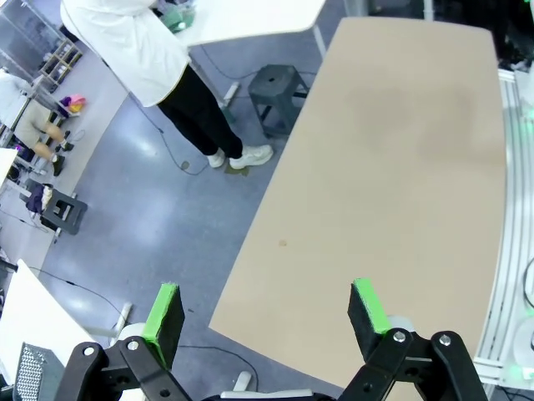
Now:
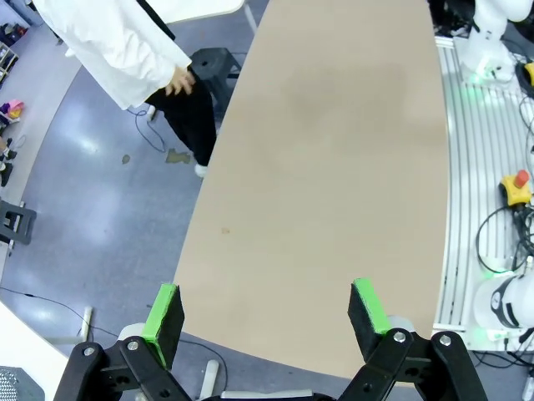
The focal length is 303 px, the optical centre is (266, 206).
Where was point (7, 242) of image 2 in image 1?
[54, 230]
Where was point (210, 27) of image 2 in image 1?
[277, 44]
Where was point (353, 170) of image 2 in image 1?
[413, 196]
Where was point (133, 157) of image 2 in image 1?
[192, 164]
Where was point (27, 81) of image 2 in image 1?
[91, 78]
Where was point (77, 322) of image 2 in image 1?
[114, 316]
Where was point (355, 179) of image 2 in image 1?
[415, 204]
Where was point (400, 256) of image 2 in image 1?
[451, 285]
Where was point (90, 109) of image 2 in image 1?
[153, 112]
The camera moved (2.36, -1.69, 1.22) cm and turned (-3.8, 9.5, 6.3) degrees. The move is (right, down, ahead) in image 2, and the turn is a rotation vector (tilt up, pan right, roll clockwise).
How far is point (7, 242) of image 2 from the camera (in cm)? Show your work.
In image 1: (54, 230)
Lens distortion: too large to triangulate
Estimated depth ≈ 227.3 cm
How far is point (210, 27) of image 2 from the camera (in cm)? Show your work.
In image 1: (277, 44)
Lens distortion: too large to triangulate
Estimated depth ≈ 241.6 cm
